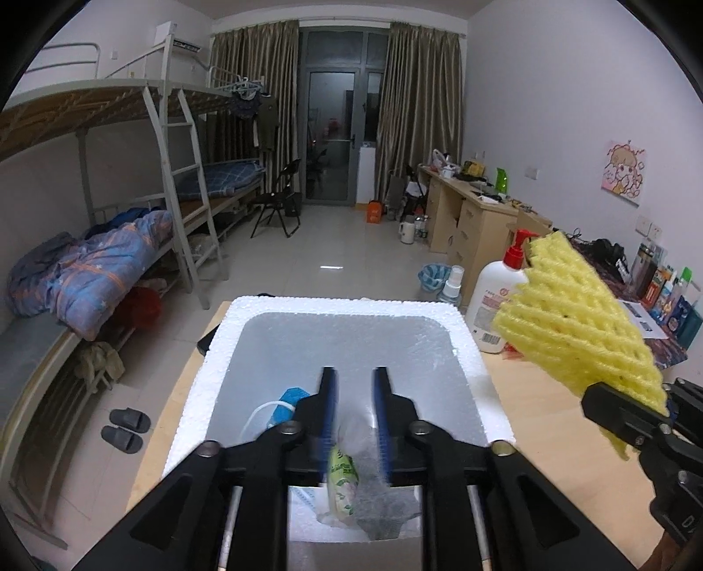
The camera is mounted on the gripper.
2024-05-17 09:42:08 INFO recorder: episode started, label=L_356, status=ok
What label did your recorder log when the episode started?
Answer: The recorder logged the label L_356.
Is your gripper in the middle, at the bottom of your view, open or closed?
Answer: Slightly open.
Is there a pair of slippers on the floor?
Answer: Yes, a pair of dark slippers is on the floor to the left.
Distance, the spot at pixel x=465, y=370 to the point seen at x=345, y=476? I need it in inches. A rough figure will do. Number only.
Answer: 5
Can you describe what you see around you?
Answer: I'm in a dormitory-style room with metal bunk beds on the left, desks along the right wall, and a glazed door between curtains at the back. In front of me is a white foam box with a few items inside, standing on a light wooden surface. A yellow textured sponge or cloth is held in a black gripper on the right.
